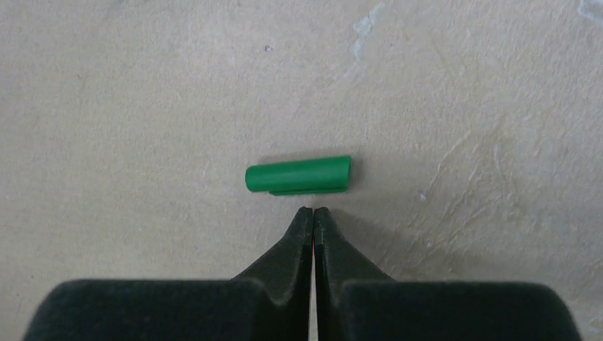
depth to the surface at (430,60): 13 cm
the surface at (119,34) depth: 16 cm
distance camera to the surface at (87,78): 17 cm
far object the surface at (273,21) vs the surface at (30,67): the surface at (30,67)
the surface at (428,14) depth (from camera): 12 cm
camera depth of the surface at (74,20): 16 cm
